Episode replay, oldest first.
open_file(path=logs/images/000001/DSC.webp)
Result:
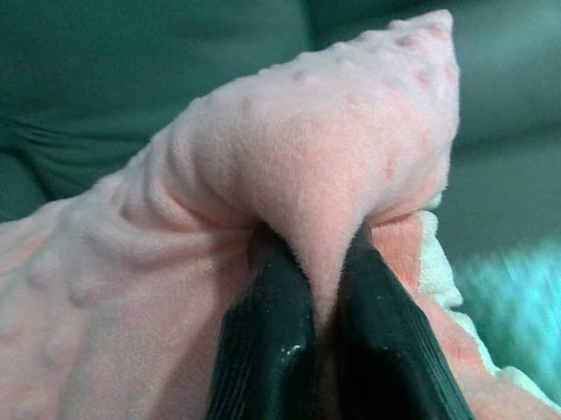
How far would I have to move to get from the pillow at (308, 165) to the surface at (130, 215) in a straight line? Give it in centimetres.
The surface at (130, 215) lies at a distance from the pillow at (308, 165) of about 6.5 cm.

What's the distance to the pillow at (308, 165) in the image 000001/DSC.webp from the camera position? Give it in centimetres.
The pillow at (308, 165) in the image 000001/DSC.webp is at a depth of 7.2 cm.

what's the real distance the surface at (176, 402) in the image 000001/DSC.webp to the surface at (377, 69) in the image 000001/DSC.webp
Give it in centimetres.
The distance from the surface at (176, 402) in the image 000001/DSC.webp to the surface at (377, 69) in the image 000001/DSC.webp is 11.2 cm.

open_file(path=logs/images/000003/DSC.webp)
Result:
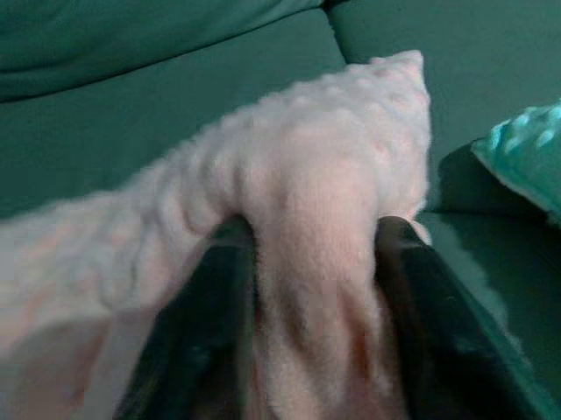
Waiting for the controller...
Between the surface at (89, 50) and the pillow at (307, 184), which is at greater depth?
Of the surface at (89, 50) and the pillow at (307, 184), the one farther from the camera is the surface at (89, 50).

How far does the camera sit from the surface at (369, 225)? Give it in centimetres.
The surface at (369, 225) lies at roughly 8.0 cm from the camera.

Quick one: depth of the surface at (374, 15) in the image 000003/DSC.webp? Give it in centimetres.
By my estimate, the surface at (374, 15) in the image 000003/DSC.webp is 38.0 cm from the camera.

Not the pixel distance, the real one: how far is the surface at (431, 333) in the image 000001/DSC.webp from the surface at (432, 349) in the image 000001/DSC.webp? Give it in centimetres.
The vector from the surface at (431, 333) in the image 000001/DSC.webp to the surface at (432, 349) in the image 000001/DSC.webp has a length of 0.4 cm.

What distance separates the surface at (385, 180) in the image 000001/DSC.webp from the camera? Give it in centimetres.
The surface at (385, 180) in the image 000001/DSC.webp lies at roughly 8.5 cm from the camera.

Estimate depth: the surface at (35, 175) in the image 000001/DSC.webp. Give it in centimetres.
Measured from the camera, the surface at (35, 175) in the image 000001/DSC.webp is 64.1 cm away.

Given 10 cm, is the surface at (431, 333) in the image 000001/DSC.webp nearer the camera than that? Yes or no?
yes

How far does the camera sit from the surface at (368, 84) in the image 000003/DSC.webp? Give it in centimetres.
From the lens, the surface at (368, 84) in the image 000003/DSC.webp is about 14.5 cm away.

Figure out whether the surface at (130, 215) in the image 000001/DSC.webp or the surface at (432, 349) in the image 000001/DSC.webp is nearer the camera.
Out of the surface at (432, 349) in the image 000001/DSC.webp and the surface at (130, 215) in the image 000001/DSC.webp, closest to the camera is the surface at (432, 349) in the image 000001/DSC.webp.

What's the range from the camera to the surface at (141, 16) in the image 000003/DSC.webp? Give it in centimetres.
Seen from the camera, the surface at (141, 16) in the image 000003/DSC.webp lies at a depth of 37.7 cm.

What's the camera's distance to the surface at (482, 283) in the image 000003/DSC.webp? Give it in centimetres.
Seen from the camera, the surface at (482, 283) in the image 000003/DSC.webp lies at a depth of 22.1 cm.

